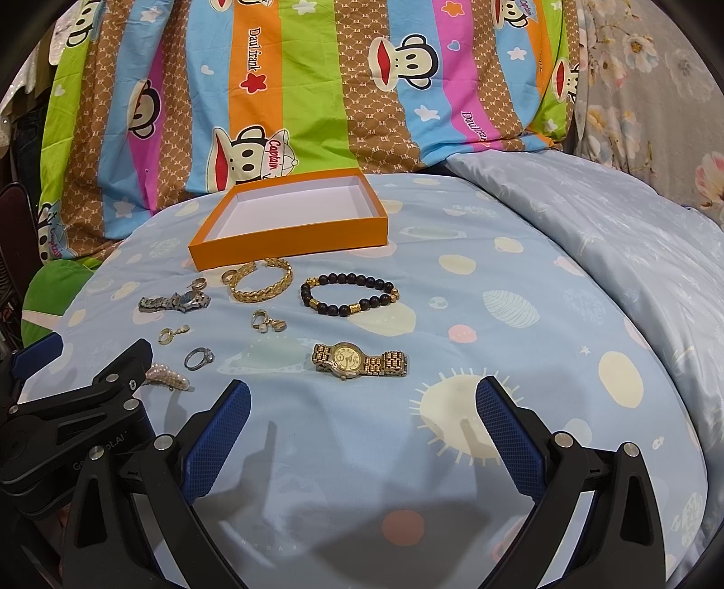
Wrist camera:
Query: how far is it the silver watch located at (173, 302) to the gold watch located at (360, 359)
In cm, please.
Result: approx. 18.2 cm
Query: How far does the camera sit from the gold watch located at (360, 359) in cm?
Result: approx. 16.8 cm
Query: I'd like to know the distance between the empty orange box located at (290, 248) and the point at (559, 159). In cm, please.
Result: approx. 86.3 cm
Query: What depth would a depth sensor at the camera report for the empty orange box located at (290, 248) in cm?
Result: approx. 26.5 cm
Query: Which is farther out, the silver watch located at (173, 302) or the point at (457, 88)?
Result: the point at (457, 88)
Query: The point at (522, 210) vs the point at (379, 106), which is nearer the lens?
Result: the point at (522, 210)
